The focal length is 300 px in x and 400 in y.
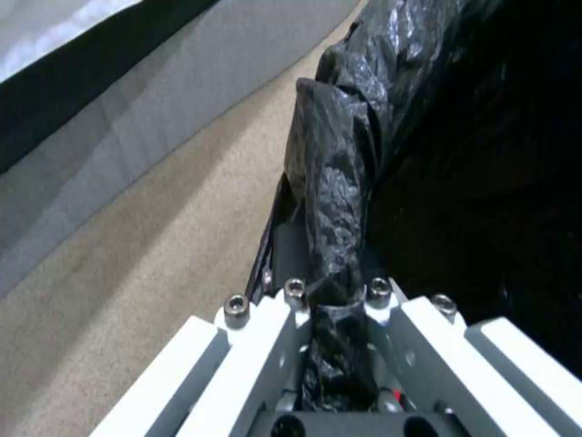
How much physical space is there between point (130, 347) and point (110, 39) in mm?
300

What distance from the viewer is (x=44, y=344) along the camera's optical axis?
1.339 ft

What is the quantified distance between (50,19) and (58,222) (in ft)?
0.922

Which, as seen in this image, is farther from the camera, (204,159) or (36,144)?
(204,159)

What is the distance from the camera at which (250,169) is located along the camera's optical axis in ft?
1.880

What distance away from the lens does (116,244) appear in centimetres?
48.2

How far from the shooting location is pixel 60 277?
1.478 ft

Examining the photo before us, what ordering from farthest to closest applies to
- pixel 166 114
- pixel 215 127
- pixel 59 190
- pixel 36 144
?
pixel 215 127, pixel 166 114, pixel 59 190, pixel 36 144

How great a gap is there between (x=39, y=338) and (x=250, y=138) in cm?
41.8

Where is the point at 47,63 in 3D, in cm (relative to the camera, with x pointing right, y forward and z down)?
(-23.1, 27.6, -10.9)

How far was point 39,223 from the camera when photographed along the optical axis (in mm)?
424

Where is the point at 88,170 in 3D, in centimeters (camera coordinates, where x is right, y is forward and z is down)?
(-31.4, 45.2, -5.4)

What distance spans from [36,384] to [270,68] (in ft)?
1.918

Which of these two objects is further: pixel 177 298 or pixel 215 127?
pixel 215 127

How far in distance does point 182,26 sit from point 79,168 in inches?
8.80

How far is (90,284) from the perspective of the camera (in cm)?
45.0

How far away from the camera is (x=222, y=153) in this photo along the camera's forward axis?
1.926 ft

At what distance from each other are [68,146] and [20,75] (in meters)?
0.168

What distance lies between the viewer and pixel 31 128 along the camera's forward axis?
0.305 meters

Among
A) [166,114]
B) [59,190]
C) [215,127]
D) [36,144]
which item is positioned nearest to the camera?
[36,144]

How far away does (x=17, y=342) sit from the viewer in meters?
0.406

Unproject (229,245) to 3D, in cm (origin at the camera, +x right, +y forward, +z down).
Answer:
(-10.5, 49.7, 3.5)
